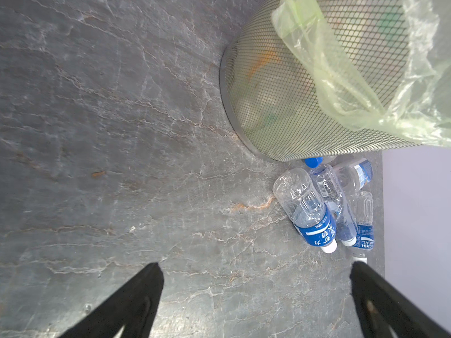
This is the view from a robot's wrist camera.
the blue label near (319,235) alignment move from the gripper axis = right 4 inches and down 6 inches
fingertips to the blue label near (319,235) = 10 inches
